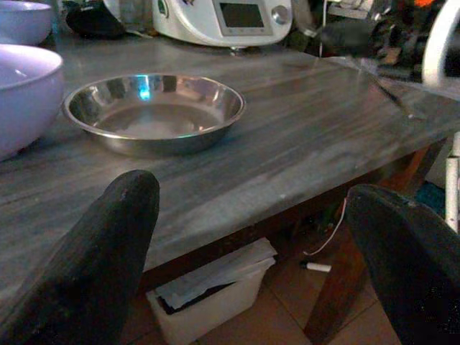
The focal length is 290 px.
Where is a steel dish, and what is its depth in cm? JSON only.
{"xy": [154, 111], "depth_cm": 27.8}
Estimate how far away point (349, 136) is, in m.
0.28
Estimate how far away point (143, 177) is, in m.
0.09
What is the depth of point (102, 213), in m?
0.07
